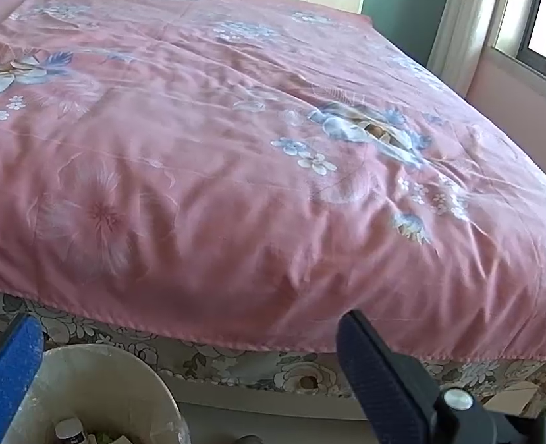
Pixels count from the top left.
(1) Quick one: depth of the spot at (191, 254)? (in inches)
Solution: 15.1 inches
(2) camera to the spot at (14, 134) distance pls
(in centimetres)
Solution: 38.1 centimetres
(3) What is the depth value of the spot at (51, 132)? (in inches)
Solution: 15.6 inches
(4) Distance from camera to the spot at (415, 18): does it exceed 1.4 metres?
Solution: yep
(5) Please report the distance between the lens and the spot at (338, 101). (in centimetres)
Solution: 69.9 centimetres
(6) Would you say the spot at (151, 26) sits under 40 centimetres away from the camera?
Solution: nope
